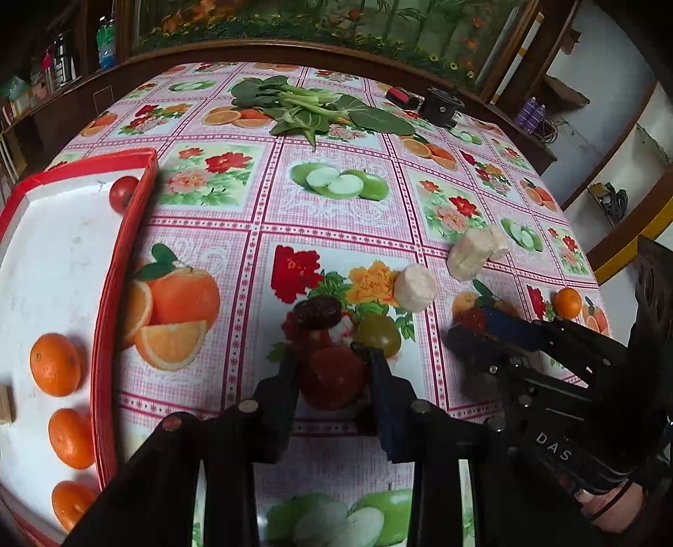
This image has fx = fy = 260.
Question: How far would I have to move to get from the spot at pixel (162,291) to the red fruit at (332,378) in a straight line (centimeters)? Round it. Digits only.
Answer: 11

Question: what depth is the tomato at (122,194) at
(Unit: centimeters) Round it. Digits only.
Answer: 13

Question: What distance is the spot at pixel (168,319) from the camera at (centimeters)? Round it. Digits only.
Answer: 12

